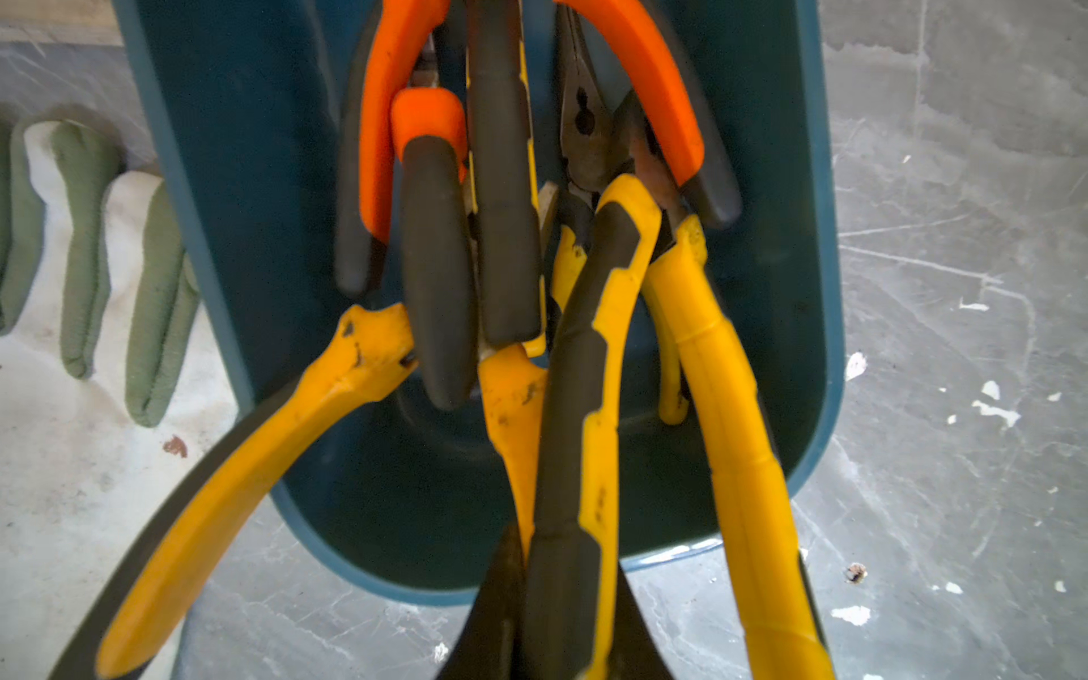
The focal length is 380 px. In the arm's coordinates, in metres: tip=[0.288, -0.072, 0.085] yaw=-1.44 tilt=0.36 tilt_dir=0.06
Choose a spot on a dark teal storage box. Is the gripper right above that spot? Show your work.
Dark teal storage box: pixel (394, 501)
Spot straight below the gripper: (543, 425)
Gap right in the image ≈ -0.054 m
Gap up in the image ≈ -0.011 m
Image right, in the arm's axes = (cos(yaw), sin(yaw)) = (cos(-1.44), sin(-1.44)) = (0.130, -0.991)
Image up, in the arm's axes = (-sin(yaw), cos(yaw)) = (0.991, 0.130)
Move = gap right × image right + gap up × image up = -0.054 × (0.130, -0.991) + (-0.011) × (0.991, 0.130) = (-0.018, 0.052) m
New position = tip + move = (0.288, -0.072) + (-0.018, 0.052) = (0.270, -0.020) m
Length of the move = √((-0.018)² + 0.052²) = 0.055 m
Lined up (within 0.02 m)? 0.055 ≥ 0.02, so no
